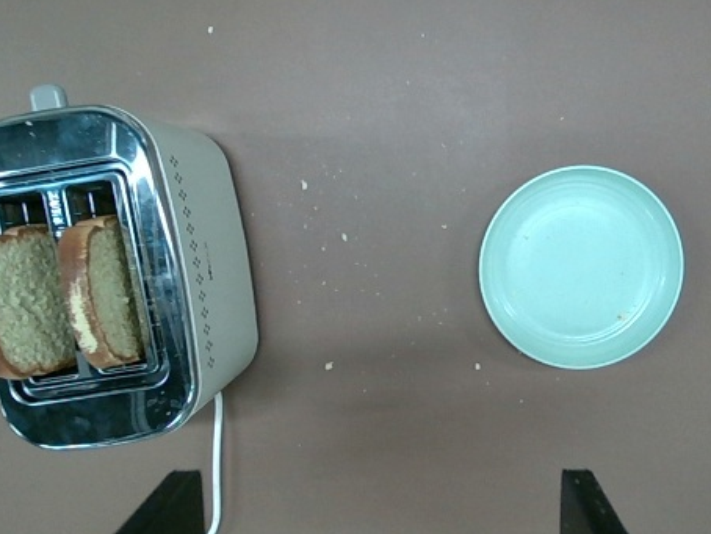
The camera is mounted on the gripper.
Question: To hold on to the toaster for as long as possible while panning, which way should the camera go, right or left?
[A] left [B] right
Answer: A

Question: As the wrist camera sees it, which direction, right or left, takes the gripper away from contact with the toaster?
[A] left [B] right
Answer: B

